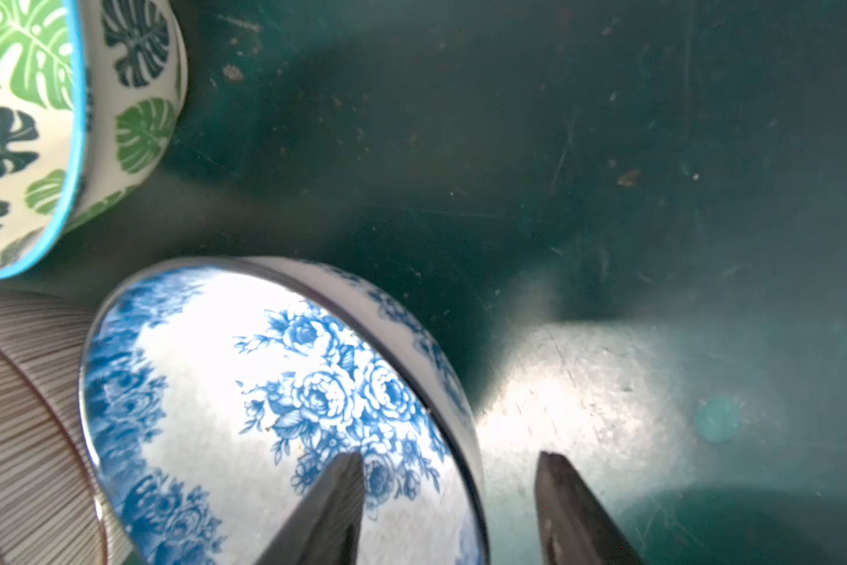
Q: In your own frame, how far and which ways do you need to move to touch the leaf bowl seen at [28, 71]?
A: Left by 14.5 centimetres, up by 8.1 centimetres, forward by 8.6 centimetres
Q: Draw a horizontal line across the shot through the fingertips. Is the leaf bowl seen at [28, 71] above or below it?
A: Above
